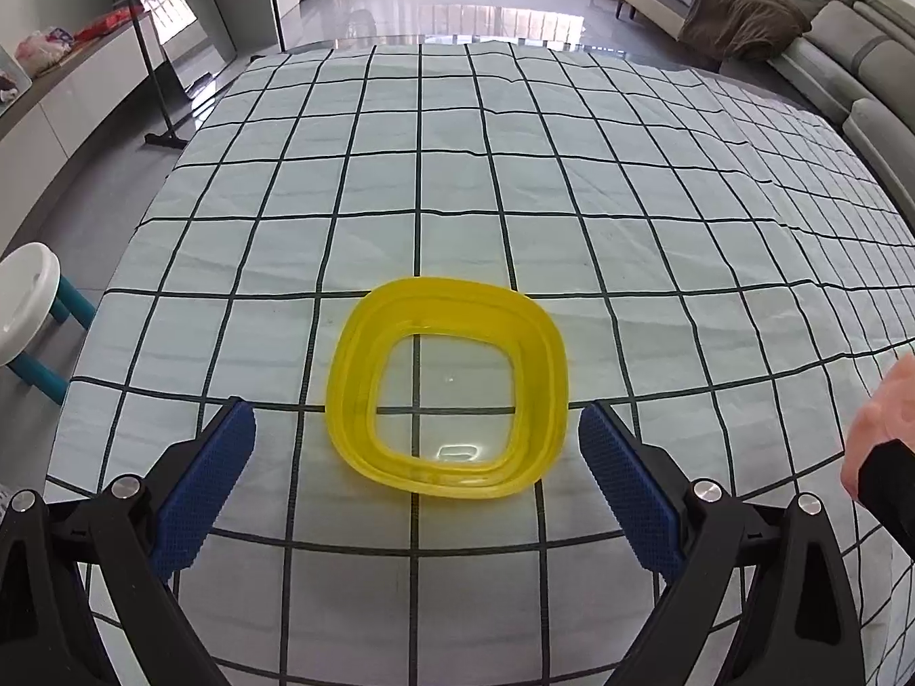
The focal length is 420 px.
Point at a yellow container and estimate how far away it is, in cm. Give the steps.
Location: (423, 305)
Edges: (330, 372), (566, 404)
Apparent size = √((566 - 330)² + (404 - 372)²) = 238 px
Physical size ≈ 7.4 cm
Depth = focal length × physical size / apparent size = 420 × 7.4 / 238 = 13.1 cm
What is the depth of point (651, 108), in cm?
25.5
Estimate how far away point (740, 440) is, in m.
0.116
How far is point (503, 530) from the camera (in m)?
0.108
